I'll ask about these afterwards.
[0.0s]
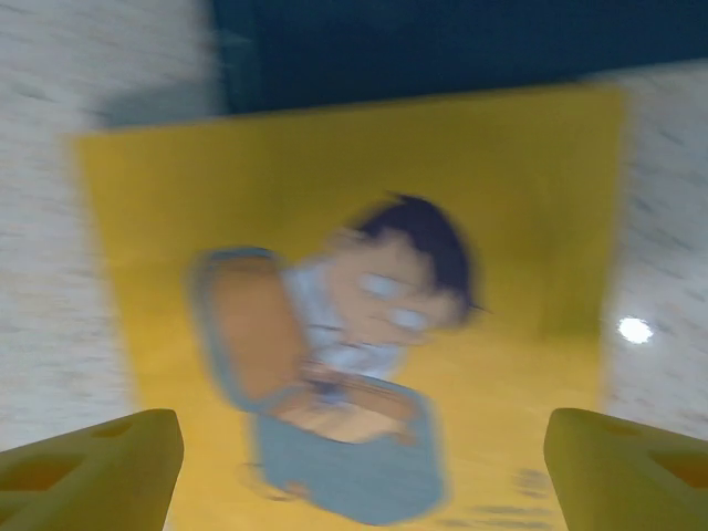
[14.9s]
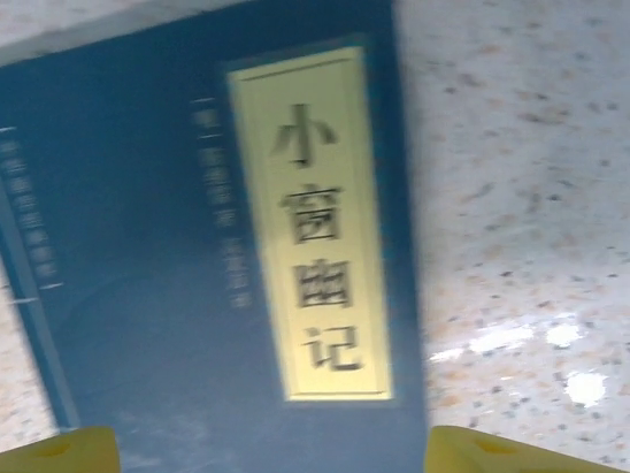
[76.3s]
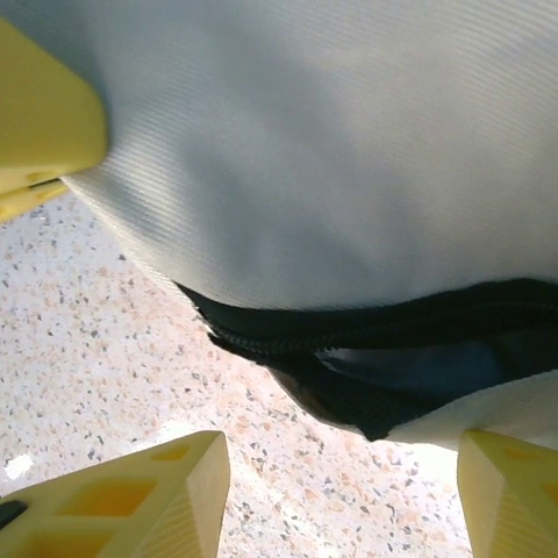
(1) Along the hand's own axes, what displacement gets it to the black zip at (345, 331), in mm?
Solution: Right 1 mm, up 19 mm, forward 16 mm
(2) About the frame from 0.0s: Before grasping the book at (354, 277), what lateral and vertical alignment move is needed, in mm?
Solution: Left 2 mm, up 17 mm
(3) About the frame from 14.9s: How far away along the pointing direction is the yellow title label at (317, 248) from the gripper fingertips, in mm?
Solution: ~41 mm
